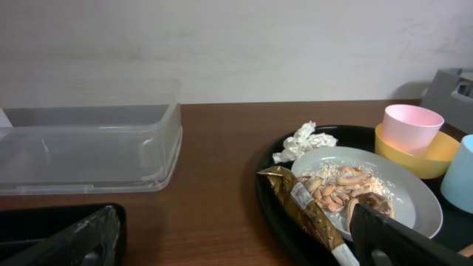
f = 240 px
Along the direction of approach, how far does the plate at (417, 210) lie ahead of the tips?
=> 0.166 meters
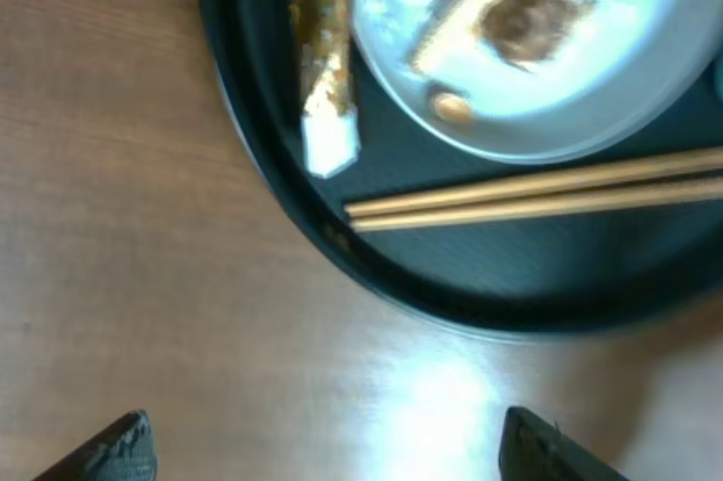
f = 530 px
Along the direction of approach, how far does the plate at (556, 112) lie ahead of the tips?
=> 0.191 meters
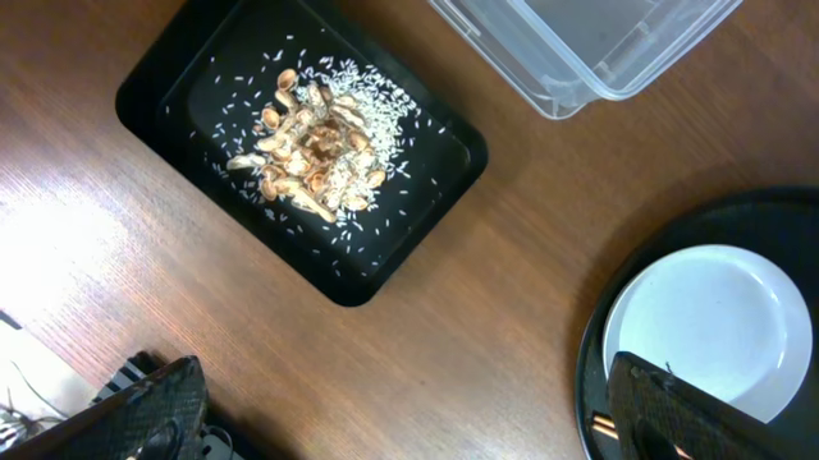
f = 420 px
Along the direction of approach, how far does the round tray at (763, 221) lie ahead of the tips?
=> 0.273 meters
